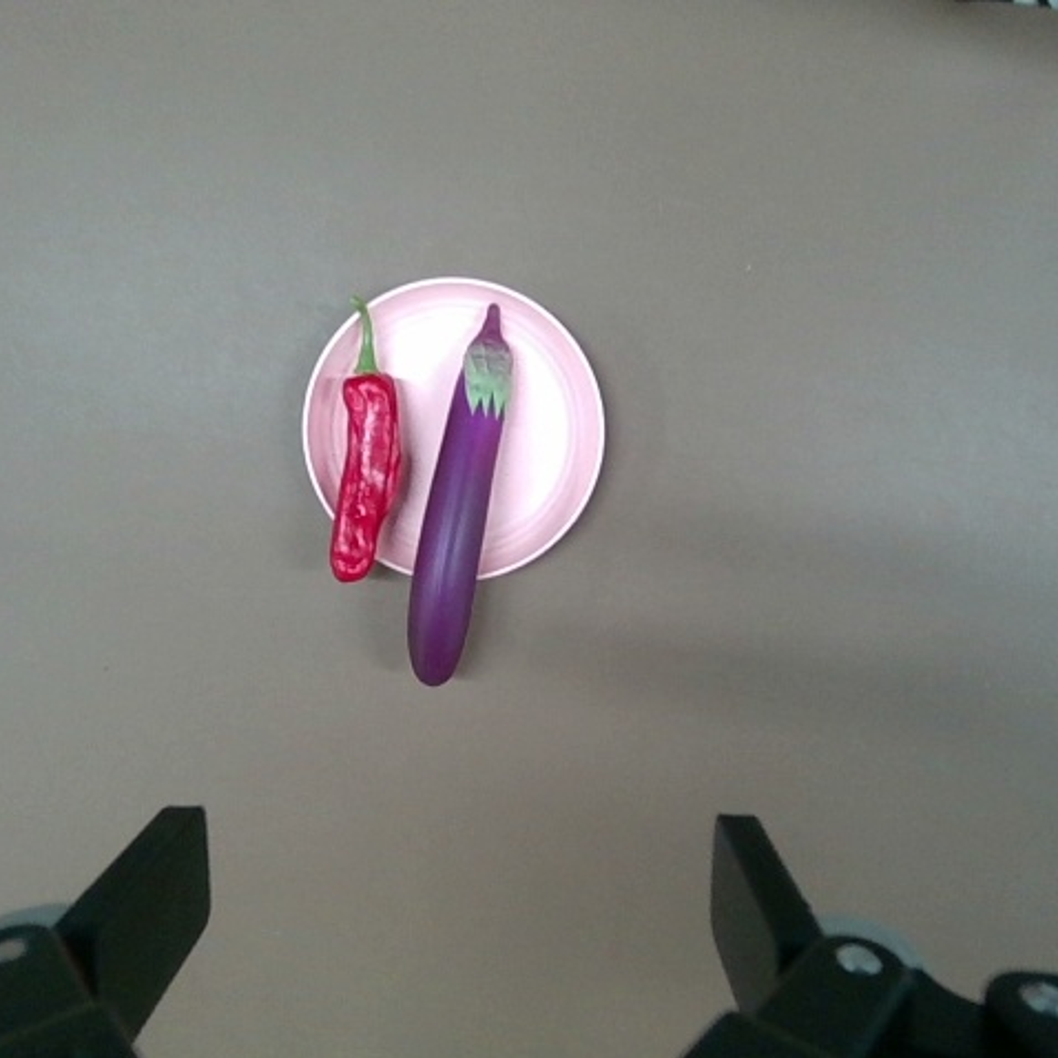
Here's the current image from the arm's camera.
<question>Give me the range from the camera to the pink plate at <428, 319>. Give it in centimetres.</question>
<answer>Looks like 57.3 centimetres.</answer>
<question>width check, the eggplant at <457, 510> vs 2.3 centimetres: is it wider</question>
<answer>yep</answer>
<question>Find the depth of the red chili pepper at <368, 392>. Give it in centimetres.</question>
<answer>The camera is 54.4 centimetres from the red chili pepper at <368, 392>.</answer>
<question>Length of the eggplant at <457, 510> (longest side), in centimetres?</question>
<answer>About 24.9 centimetres, I think.</answer>
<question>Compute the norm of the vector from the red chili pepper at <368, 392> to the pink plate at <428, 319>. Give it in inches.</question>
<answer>My estimate is 2.8 inches.</answer>
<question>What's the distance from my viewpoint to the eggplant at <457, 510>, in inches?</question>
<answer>21.3 inches, roughly.</answer>
